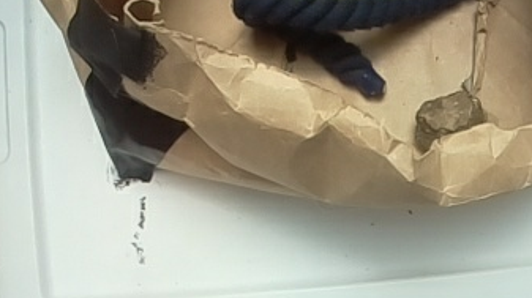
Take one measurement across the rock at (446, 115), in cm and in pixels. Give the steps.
Physical size ≈ 3.5 cm
Edge pixels: (416, 130), (479, 100)
Size in the image = √((479 − 416)² + (130 − 100)²) = 70 px
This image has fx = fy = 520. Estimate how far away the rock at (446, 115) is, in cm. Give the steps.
Distance = focal length × physical size / size in the image = 520 × 3.5 / 70 = 26.0 cm
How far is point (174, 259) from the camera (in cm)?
28.8
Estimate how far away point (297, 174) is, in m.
0.19
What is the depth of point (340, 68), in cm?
27.8
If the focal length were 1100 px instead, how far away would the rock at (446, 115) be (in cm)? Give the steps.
Distance = focal length × physical size / size in the image = 1100 × 3.5 / 70 = 55.0 cm
